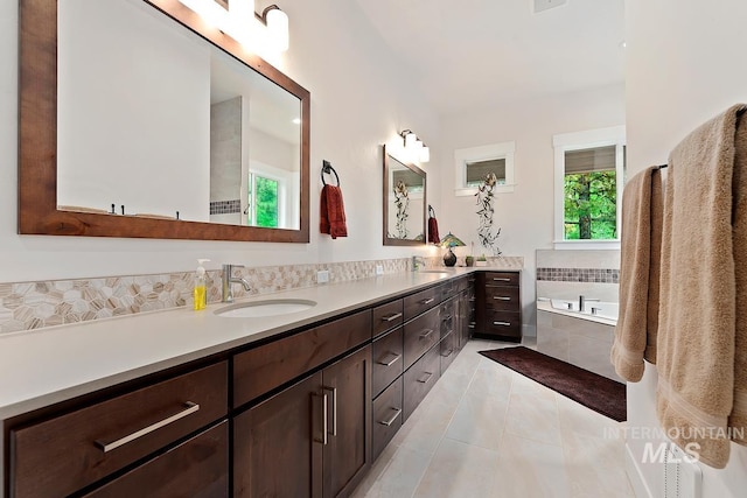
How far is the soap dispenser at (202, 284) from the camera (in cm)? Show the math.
Edge pixels: (202, 258), (199, 310)
True size ≈ 20.9 cm
Apparent size = sqrt((202 - 199)^2 + (310 - 258)^2) = 52 px
Focal length ≈ 320 px
Distance from the camera = focal length * true size / apparent size = 320 * 20.9 / 52 = 128.6 cm
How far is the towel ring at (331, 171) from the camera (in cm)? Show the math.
Edge pixels: (325, 159), (325, 185)
True size ≈ 17.1 cm
Apparent size = 185 - 159 = 26 px
Distance from the camera = focal length * true size / apparent size = 320 * 17.1 / 26 = 210.5 cm
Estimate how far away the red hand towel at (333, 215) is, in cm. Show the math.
Edge pixels: (333, 185), (333, 238)
True size ≈ 35.3 cm
Apparent size = 238 - 185 = 53 px
Distance from the camera = focal length * true size / apparent size = 320 * 35.3 / 53 = 213.1 cm
